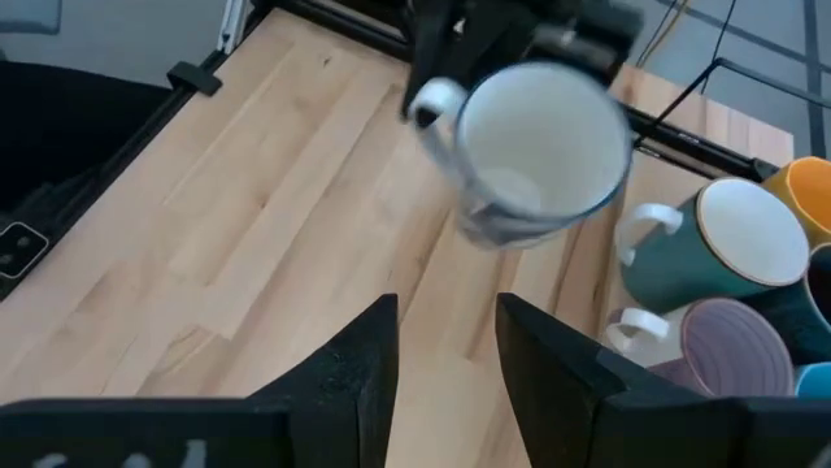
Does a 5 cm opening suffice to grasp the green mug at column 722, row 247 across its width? no
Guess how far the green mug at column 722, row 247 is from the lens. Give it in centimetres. 31.7 cm
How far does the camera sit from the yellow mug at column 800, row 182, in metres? 0.413 m
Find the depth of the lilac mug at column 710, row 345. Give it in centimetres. 29.8 cm
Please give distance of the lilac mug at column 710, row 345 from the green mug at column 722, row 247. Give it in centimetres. 7.5 cm
